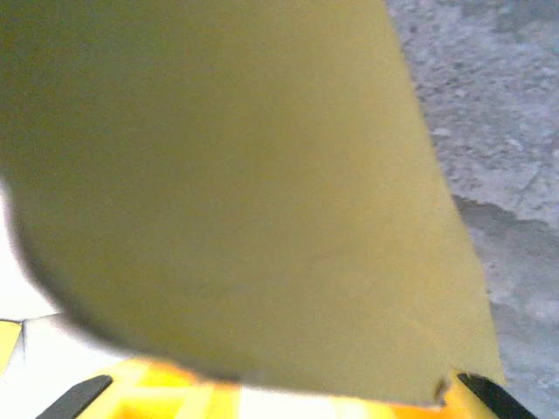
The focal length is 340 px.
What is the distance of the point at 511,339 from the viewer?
8.8 cm

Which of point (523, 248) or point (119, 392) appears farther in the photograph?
point (523, 248)

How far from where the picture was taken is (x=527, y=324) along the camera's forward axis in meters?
0.085

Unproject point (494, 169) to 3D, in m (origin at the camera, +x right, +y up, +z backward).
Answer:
(0.050, 0.009, -0.078)

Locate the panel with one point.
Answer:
(236, 192)

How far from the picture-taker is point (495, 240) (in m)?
0.083

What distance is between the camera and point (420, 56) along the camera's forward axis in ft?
0.257

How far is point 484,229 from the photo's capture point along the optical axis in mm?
83

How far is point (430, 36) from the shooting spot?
0.250ft

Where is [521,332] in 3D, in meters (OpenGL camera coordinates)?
(0.062, -0.031, -0.086)

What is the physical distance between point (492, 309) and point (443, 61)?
6.3 centimetres

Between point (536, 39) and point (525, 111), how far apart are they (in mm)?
14

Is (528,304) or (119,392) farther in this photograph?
(528,304)

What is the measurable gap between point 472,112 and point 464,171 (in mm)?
14

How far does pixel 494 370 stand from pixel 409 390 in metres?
0.048

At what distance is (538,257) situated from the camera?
80mm

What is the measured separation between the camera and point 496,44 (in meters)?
0.072
